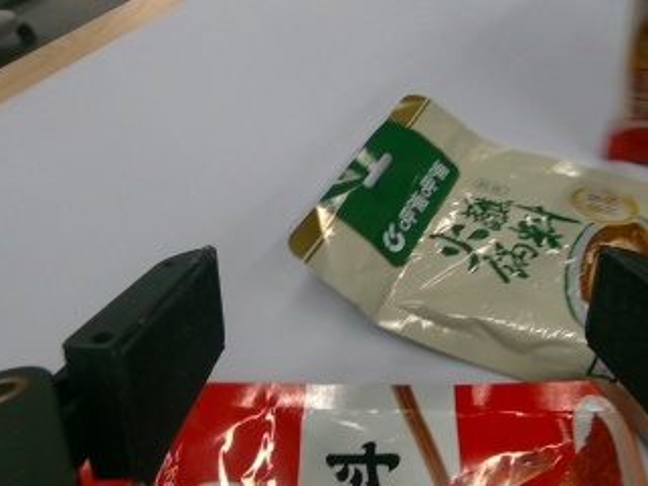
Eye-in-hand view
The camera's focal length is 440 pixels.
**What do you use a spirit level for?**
Checking that a surface is level

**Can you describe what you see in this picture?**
Two black gripper fingers reach over a white table where a cream and green food packet lies near a red and white one, with part of another red item at the right edge.

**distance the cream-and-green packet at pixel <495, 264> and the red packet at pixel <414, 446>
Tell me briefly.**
The distance is about 8.5 centimetres.

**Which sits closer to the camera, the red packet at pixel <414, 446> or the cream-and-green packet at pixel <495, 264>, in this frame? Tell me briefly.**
Looks like the red packet.

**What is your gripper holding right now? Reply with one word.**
Nothing

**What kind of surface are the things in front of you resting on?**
A white tabletop

